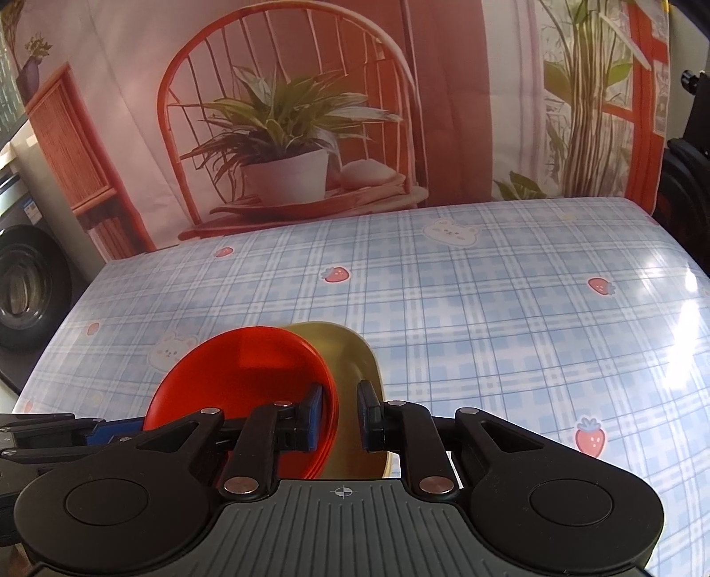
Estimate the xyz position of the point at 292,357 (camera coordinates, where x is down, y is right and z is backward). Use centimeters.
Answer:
(2.4, -2.5, -17.0)

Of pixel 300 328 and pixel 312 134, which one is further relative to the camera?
pixel 312 134

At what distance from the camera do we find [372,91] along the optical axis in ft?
1.312

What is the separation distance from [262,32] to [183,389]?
0.460 m

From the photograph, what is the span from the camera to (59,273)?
994mm

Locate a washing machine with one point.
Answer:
(27, 284)

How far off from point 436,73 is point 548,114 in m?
0.193

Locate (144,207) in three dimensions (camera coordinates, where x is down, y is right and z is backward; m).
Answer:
(-0.202, -0.385, -0.551)

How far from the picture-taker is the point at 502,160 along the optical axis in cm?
45.8

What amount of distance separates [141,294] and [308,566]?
47.3 cm

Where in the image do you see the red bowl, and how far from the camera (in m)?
(247, 376), 0.180 m

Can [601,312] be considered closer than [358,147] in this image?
Yes

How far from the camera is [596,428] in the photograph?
0.169 m

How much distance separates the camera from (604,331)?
0.712 ft

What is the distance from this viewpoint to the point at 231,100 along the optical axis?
1.348 ft

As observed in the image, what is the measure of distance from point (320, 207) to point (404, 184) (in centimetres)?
14.7

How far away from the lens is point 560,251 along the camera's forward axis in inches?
11.63

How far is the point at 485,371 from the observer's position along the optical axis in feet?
0.746

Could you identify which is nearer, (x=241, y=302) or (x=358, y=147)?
(x=241, y=302)
